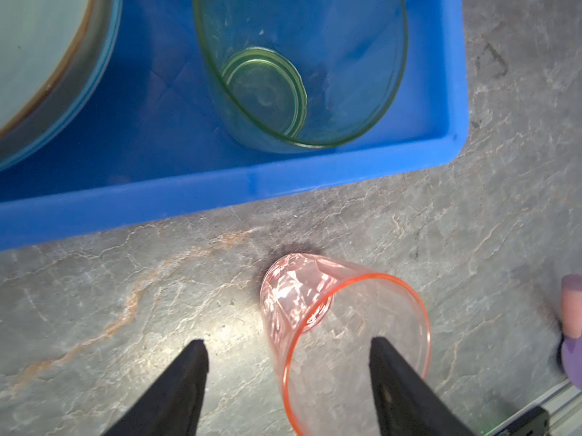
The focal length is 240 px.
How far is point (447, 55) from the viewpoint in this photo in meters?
0.11

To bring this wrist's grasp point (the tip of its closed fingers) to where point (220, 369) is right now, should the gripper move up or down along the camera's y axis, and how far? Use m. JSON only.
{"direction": "down", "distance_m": 0.060}

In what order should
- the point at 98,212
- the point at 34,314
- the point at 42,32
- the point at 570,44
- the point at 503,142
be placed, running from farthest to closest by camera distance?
the point at 570,44 > the point at 503,142 > the point at 34,314 > the point at 42,32 > the point at 98,212

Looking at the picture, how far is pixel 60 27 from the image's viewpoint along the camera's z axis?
0.10 meters

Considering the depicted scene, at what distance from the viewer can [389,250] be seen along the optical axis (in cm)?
23.6

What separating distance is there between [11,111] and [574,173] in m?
0.54

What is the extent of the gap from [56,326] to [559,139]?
1.750 feet

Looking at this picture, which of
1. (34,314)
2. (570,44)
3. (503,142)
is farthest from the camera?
(570,44)

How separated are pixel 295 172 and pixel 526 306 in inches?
15.65

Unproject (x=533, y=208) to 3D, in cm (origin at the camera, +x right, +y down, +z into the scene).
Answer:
(29.6, -1.1, 30.8)

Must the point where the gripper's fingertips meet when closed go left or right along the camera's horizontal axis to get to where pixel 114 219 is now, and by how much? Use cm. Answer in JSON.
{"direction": "left", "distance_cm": 4.9}

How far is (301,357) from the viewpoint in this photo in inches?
8.32

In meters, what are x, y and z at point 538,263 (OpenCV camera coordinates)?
(0.317, 0.055, 0.324)

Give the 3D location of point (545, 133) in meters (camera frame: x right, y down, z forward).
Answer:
(0.306, -0.096, 0.304)

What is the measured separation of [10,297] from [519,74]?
1.583 ft

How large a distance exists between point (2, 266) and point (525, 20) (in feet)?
1.64

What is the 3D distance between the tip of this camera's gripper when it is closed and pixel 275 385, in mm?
139

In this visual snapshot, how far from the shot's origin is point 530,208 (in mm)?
307

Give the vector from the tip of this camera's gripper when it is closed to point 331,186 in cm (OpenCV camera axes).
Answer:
(1.9, -6.1, 0.1)

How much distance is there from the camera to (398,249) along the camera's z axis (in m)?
0.24

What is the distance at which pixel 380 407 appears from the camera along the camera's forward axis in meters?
0.09

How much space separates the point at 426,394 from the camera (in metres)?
0.07

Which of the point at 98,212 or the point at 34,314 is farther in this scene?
the point at 34,314

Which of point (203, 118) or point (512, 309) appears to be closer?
point (203, 118)

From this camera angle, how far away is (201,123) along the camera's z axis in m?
0.16

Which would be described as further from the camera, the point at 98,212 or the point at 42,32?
the point at 42,32

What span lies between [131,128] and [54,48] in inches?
2.03
